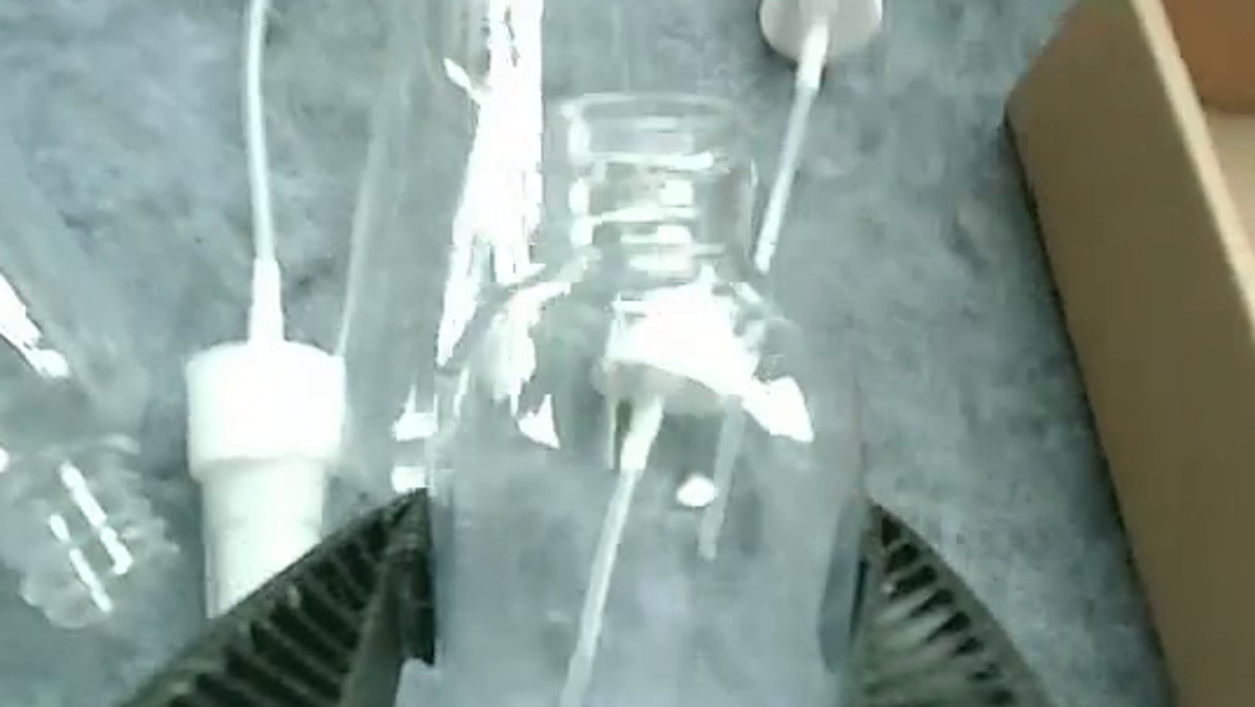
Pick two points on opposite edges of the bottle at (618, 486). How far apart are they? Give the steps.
Actual span ≈ 4.6 cm
Edge pixels: (430, 486), (857, 486)
Span in pixels = 857 - 430 = 427 px
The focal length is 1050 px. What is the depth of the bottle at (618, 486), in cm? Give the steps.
Distance from the camera = focal length · actual span / span in pixels = 1050 · 4.6 / 427 = 11.3 cm
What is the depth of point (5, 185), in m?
0.18
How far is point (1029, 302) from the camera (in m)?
0.21
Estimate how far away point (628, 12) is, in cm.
22.1
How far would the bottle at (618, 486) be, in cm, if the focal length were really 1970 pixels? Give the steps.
Distance from the camera = focal length · actual span / span in pixels = 1970 · 4.6 / 427 = 21.2 cm
